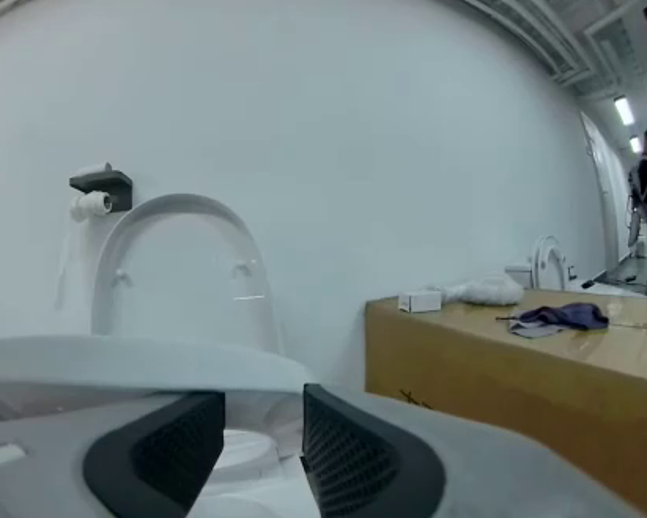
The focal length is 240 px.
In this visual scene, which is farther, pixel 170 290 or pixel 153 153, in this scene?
pixel 153 153

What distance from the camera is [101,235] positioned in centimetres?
51.1

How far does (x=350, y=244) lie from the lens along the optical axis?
784 millimetres

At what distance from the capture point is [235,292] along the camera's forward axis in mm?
462

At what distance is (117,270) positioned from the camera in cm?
36.3

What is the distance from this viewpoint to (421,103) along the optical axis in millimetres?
942

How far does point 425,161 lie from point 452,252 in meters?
0.373

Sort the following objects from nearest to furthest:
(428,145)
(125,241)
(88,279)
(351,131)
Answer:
(125,241), (88,279), (351,131), (428,145)

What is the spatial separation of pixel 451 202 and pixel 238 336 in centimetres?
94.9

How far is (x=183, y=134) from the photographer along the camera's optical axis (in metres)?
0.610

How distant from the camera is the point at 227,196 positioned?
0.654 m

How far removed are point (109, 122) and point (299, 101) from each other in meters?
0.654

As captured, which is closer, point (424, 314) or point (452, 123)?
point (424, 314)

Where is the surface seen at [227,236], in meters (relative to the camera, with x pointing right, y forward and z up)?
(-0.203, 0.477, 0.049)

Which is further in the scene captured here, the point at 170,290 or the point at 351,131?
the point at 351,131

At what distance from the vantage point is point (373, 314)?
2.439 ft

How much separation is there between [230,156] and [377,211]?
51.2 centimetres

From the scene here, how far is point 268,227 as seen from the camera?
0.693 m

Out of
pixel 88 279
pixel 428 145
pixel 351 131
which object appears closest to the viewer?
pixel 88 279

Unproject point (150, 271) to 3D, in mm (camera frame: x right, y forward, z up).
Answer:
(-349, 401, -24)

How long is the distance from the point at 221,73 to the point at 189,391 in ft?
3.127

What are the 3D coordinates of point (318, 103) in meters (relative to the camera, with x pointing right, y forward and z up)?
(0.004, 0.771, 0.550)

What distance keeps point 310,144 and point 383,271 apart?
48.9 centimetres
